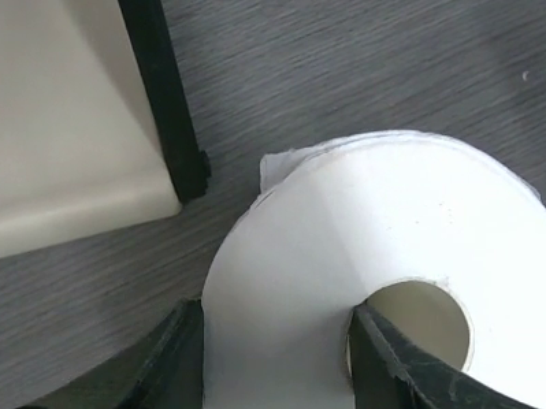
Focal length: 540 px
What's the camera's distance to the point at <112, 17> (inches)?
~8.5in.
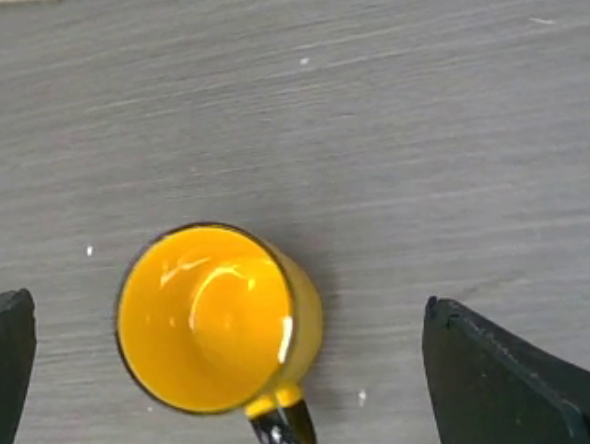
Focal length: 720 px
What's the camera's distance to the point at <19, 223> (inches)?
~17.6in.
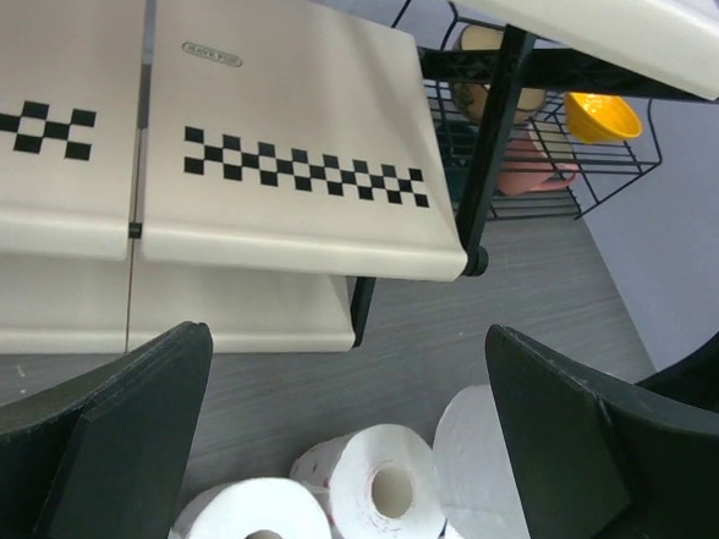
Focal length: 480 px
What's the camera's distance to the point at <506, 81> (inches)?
~13.3in.
